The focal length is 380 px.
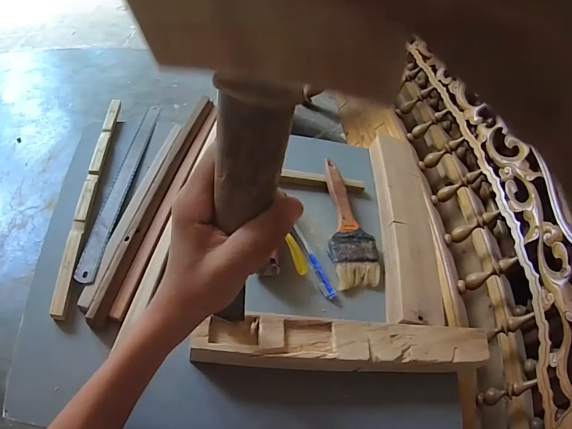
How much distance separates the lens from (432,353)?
1.098ft

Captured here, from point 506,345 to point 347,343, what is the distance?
501 millimetres

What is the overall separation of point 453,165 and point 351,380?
733mm

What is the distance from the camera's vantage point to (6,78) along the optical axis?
137.3cm

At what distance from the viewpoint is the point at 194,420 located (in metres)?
0.27

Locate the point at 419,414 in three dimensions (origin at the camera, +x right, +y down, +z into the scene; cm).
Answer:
(14.8, 19.1, 33.0)

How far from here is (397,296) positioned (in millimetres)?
379

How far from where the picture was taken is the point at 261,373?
316 mm

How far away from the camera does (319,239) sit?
1.406 ft

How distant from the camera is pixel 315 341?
0.32 m

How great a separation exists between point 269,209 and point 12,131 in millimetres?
1339

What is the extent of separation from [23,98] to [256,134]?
1.55 meters

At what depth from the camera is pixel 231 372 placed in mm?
308

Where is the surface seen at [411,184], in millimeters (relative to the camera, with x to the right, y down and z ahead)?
(168, -43, 482)

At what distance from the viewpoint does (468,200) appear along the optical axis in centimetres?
82.5

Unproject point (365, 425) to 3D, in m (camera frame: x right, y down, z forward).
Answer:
(0.085, 0.190, 0.311)

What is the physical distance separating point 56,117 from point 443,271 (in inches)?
51.47
